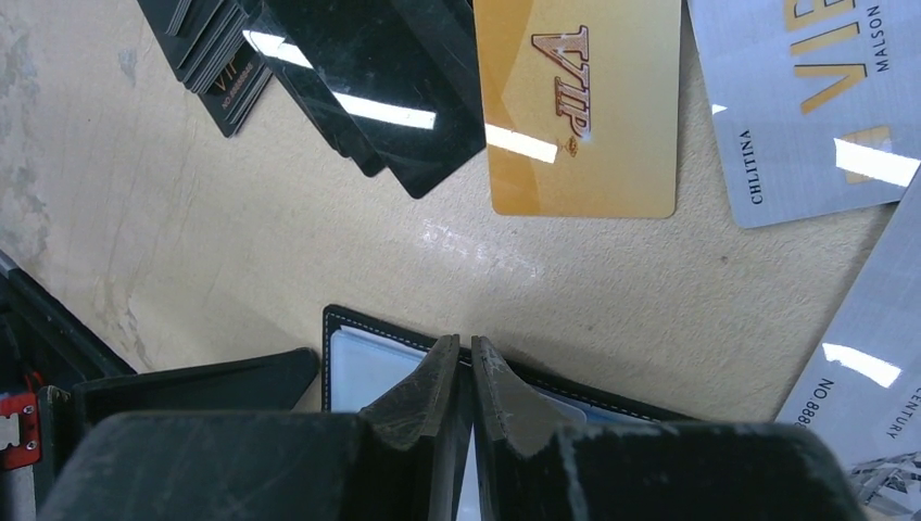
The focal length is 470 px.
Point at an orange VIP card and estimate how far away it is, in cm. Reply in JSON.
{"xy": [577, 54], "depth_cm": 12.3}
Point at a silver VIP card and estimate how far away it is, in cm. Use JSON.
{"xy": [810, 62], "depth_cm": 10.3}
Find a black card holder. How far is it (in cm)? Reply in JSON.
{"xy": [340, 317], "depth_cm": 19.1}
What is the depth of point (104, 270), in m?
0.284
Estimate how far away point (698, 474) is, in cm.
3.1
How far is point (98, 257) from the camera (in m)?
0.284
